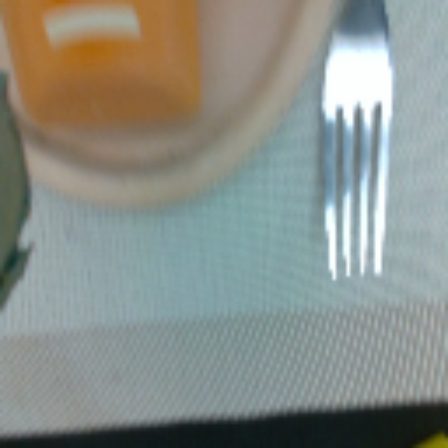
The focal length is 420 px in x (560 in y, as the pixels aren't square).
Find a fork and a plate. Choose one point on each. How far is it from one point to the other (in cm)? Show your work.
Fork: at (358, 85), depth ~ 14.9 cm
Plate: at (257, 54), depth ~ 14.5 cm
Difference in the image plane ~ 3.6 cm
Depth difference = 14.9 - 14.5 = 0.4 cm
Total distance = sqrt(difference in the image plane**2 + depth difference**2) = sqrt(3.6**2 + 0.4**2) = 3.6 cm
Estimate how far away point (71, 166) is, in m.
0.16
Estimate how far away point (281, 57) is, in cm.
14.5
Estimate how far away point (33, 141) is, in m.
0.16
